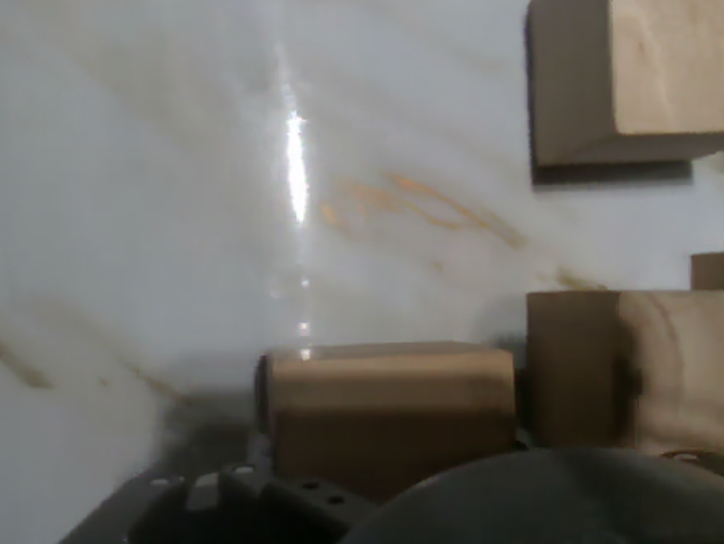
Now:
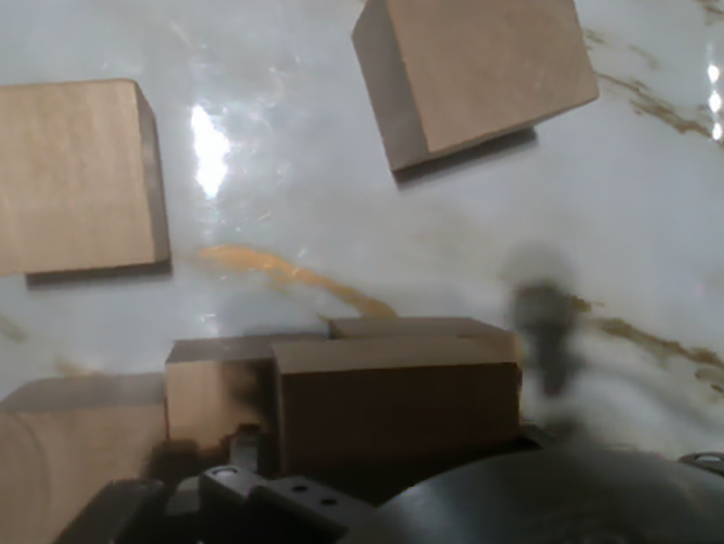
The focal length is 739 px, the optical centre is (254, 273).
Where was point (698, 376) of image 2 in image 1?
out of view
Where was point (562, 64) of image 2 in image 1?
out of view
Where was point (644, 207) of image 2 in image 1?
out of view
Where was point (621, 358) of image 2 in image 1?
out of view
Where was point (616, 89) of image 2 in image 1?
out of view
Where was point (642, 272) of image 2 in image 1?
out of view
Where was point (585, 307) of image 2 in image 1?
out of view
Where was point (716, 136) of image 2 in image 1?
out of view
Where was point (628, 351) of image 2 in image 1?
out of view
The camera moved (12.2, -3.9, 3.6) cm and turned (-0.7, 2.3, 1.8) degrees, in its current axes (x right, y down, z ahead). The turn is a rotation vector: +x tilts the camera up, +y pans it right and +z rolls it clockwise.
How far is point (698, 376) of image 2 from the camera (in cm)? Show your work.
Same point in image 1: out of view, so can't triangulate
Depth ≈ 31.0 cm
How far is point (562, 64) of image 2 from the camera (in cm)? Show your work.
Same point in image 1: out of view, so can't triangulate
Depth ≈ 24.0 cm
